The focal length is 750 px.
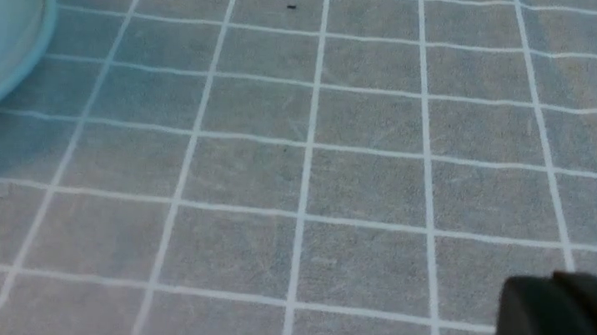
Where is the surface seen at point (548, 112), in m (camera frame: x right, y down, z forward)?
(0.111, -0.025, 0.340)

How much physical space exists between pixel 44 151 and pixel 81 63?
0.188 ft

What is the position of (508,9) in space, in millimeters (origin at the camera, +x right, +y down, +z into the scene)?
(109, -82, 394)

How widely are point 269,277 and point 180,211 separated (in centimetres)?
4.5

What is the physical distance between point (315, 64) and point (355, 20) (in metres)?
0.04

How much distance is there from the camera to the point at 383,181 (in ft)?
1.00

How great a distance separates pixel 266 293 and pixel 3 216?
0.341 ft

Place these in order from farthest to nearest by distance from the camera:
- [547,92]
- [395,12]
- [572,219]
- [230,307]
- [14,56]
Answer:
1. [395,12]
2. [547,92]
3. [14,56]
4. [572,219]
5. [230,307]

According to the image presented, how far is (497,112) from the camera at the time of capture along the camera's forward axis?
339mm

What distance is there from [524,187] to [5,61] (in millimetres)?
223

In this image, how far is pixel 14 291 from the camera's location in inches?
10.25

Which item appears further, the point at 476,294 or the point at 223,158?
the point at 223,158

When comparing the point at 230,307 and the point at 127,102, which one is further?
the point at 127,102

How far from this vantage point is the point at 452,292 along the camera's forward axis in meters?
0.27

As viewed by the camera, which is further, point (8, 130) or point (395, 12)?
point (395, 12)

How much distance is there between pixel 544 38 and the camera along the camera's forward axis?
0.38 meters

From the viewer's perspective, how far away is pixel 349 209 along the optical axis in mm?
294

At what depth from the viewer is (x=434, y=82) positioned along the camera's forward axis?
1.150ft

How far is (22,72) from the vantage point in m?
0.31

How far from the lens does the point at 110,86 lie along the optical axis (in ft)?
1.10

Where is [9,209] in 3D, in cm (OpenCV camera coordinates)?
(-10.9, 1.6, 28.4)

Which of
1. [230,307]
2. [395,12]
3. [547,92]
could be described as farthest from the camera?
[395,12]
